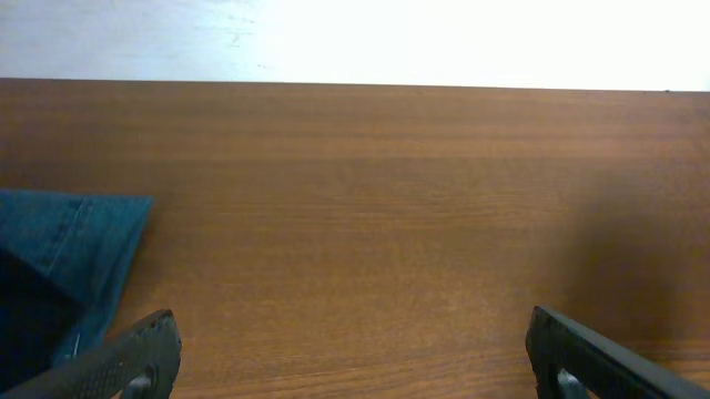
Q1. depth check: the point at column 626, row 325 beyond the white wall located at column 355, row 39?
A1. No.

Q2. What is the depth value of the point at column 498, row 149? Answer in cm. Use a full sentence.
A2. The range from the camera to the point at column 498, row 149 is 48.1 cm.

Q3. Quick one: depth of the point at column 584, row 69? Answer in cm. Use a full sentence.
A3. In this image, the depth of the point at column 584, row 69 is roughly 54.9 cm.

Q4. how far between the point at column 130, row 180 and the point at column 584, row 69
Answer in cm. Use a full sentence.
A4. The distance from the point at column 130, row 180 to the point at column 584, row 69 is 64.7 cm.

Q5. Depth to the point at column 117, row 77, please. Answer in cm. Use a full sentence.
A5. The range from the camera to the point at column 117, row 77 is 50.0 cm.

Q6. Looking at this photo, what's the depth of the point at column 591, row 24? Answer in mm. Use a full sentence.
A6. The range from the camera to the point at column 591, row 24 is 491 mm.

